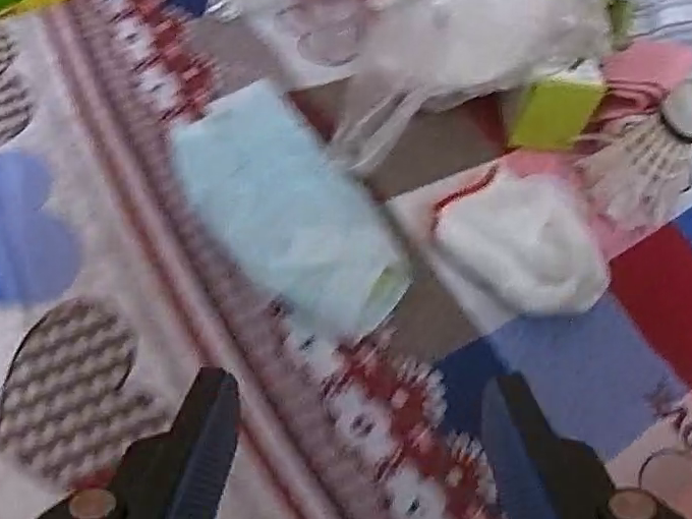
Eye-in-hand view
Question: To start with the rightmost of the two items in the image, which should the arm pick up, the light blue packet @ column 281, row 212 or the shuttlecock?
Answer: the shuttlecock

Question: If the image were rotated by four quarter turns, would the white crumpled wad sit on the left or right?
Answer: right

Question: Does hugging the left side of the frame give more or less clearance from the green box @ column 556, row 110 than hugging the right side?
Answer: more

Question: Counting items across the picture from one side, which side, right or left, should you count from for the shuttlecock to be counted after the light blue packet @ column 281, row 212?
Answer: left

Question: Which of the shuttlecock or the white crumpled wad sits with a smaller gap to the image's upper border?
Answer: the shuttlecock

